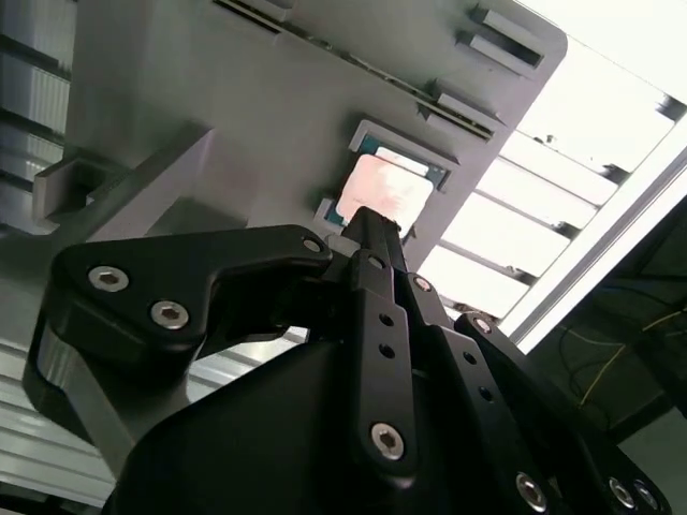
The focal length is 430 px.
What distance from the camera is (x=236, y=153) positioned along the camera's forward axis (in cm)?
23.4

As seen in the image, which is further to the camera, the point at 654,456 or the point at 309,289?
the point at 654,456

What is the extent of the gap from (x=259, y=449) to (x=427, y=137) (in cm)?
19.4

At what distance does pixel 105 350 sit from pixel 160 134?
0.630 ft

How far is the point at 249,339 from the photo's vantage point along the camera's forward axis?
0.359ft

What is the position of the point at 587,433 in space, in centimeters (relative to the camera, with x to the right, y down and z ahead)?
(5.2, 3.8, 8.9)

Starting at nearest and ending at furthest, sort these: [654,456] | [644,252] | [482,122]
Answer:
[482,122]
[644,252]
[654,456]

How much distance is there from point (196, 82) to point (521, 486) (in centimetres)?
21.9

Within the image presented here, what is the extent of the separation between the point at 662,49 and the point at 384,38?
13.4 cm

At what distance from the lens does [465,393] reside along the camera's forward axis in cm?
8.1

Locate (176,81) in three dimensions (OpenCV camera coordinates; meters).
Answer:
(-0.084, -0.089, 0.215)

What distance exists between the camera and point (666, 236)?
1099mm

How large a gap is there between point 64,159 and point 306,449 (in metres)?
0.232

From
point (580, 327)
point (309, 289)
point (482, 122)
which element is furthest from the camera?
point (580, 327)

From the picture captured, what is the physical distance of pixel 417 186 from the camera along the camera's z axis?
22.3 centimetres

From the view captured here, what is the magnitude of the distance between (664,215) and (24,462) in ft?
1.926

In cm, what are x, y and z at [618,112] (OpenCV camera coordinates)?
(14.4, -7.5, 21.9)

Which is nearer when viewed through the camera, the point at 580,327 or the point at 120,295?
the point at 120,295

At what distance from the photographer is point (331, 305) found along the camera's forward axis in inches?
4.36

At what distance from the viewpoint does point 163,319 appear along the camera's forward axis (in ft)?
0.228

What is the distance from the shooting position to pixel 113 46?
208mm

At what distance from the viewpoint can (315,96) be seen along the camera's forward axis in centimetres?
21.6

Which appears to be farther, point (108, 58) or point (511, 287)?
point (511, 287)
